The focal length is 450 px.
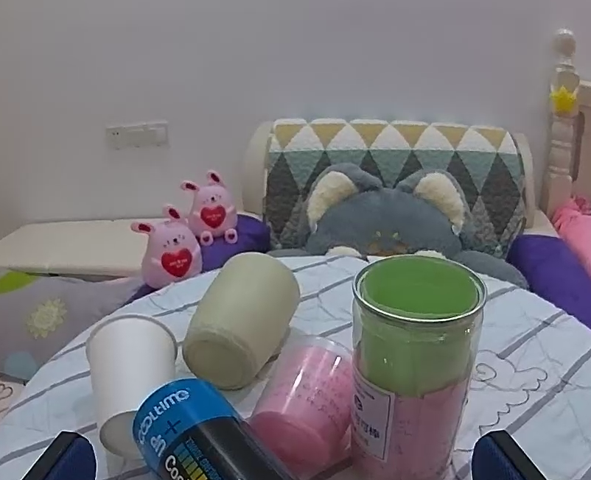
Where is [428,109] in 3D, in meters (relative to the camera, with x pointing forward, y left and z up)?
(1.195, -0.368, 0.371)

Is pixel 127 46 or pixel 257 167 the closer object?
pixel 257 167

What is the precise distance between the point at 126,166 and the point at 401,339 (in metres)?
1.457

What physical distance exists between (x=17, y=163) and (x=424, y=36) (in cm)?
154.5

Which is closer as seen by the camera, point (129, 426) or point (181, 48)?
point (129, 426)

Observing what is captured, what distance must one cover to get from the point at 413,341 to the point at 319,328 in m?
0.223

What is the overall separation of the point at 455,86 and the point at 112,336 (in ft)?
3.739

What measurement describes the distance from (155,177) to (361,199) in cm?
77.6

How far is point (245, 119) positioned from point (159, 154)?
0.325m

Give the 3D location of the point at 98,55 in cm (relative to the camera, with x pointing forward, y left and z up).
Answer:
(133.6, 64.5, 64.0)

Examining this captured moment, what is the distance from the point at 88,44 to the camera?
1.325m

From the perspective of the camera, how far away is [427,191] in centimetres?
98.8

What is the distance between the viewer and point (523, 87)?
109.7 centimetres

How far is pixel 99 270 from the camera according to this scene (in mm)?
1181

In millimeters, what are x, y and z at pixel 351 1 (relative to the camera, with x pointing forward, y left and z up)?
(1125, -155, 662)

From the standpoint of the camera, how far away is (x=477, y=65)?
3.640 ft

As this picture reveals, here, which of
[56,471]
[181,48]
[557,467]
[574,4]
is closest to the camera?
[56,471]

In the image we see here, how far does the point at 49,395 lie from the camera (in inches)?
12.81

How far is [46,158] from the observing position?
153.5 centimetres

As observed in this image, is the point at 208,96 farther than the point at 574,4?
Yes

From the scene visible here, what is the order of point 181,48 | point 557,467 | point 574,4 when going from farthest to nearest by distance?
point 181,48 → point 574,4 → point 557,467

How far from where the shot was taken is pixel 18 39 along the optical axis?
4.458ft

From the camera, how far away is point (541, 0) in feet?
3.224
